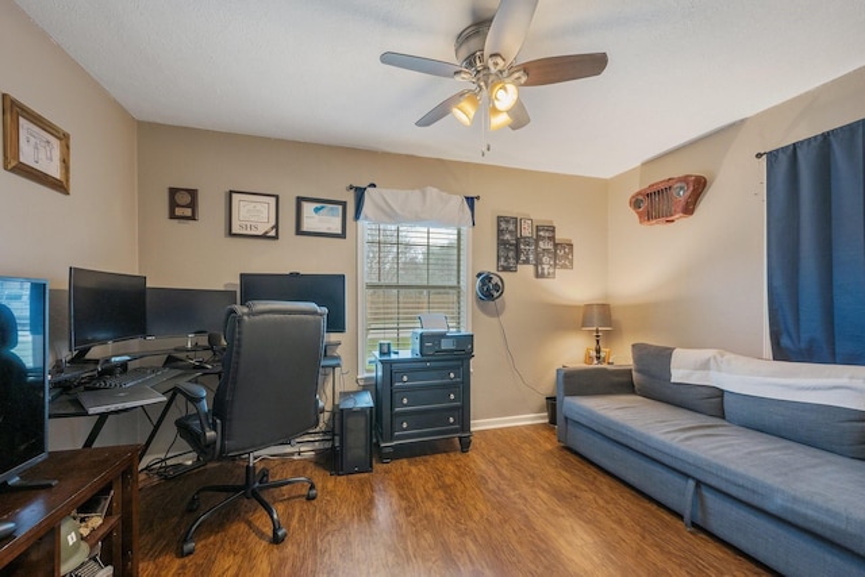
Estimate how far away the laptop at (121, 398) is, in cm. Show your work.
Edges: (80, 404), (164, 395)
Real size: about 36.0 cm
Apparent size = sqrt((164 - 80)^2 + (404 - 395)^2) = 84 px
Focal length: about 340 px
Distance from the camera = focal length * real size / apparent size = 340 * 36.0 / 84 = 145.7 cm
